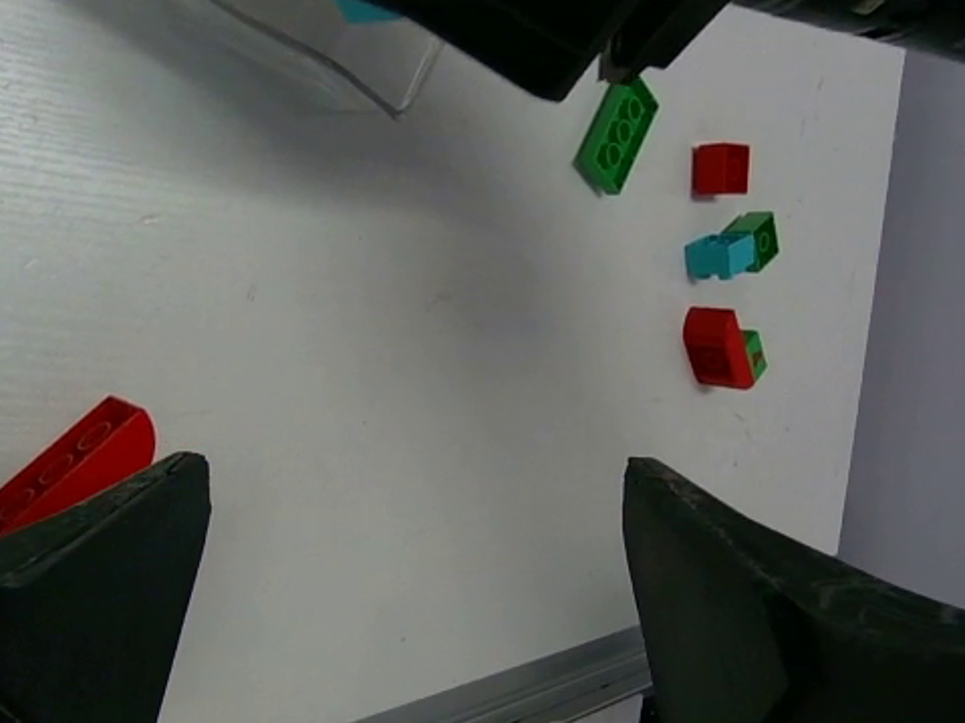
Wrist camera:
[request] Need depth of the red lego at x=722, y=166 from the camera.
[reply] 0.499 meters
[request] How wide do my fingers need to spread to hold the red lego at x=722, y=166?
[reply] 0.036 meters
